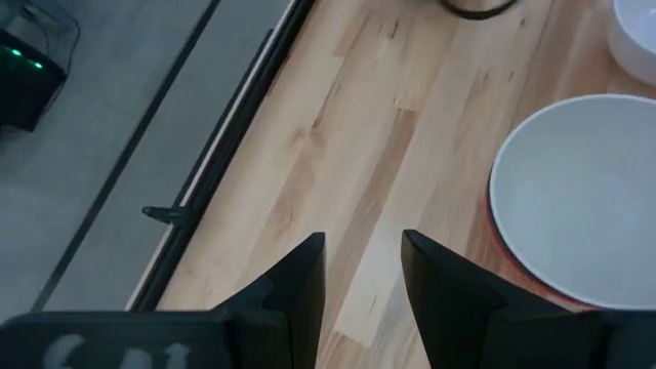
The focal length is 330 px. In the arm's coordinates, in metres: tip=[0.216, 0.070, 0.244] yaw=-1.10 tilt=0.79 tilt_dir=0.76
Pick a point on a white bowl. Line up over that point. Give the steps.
White bowl: pixel (572, 179)
Where the gripper would land: (411, 301)
Offset right in the image ≈ 0.153 m
Offset up in the image ≈ 0.095 m
Image right, in the arm's axes = (cos(yaw), sin(yaw)) = (cos(-1.10), sin(-1.10)) = (0.454, -0.891)
Image up, in the arm's axes = (-sin(yaw), cos(yaw)) = (0.891, 0.454)
Move = offset right * image right + offset up * image up = 0.153 * (0.454, -0.891) + 0.095 * (0.891, 0.454) = (0.154, -0.093) m
New position = tip + move = (0.216, 0.070) + (0.154, -0.093) = (0.370, -0.023) m
Length of the move = sqrt(0.154^2 + (-0.093)^2) = 0.180 m
Lined up before moving (within 0.02 m)? 0.180 >= 0.02, so no
